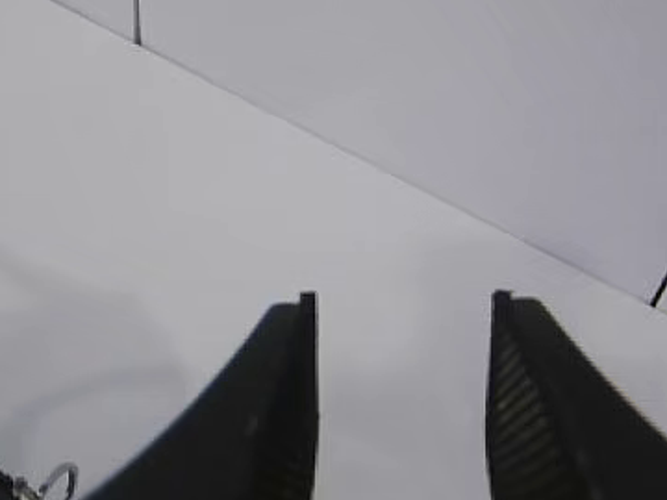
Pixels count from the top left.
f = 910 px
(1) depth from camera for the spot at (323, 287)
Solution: roughly 20.3 inches
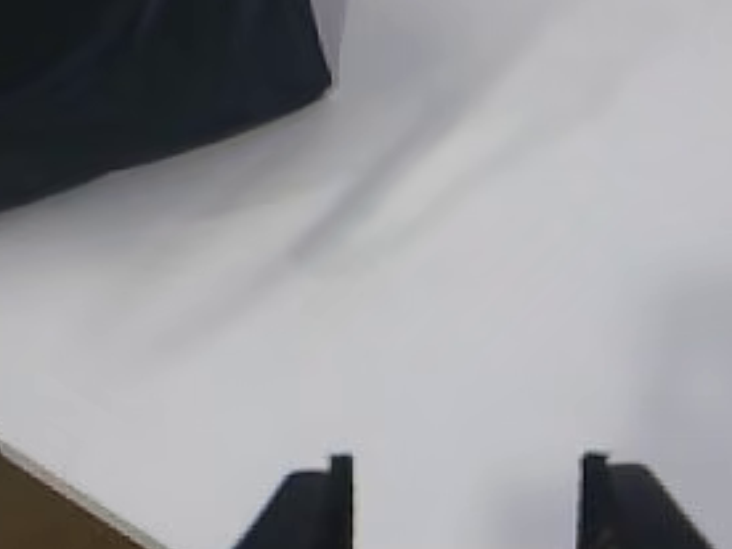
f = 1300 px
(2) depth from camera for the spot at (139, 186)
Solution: roughly 21.9 inches
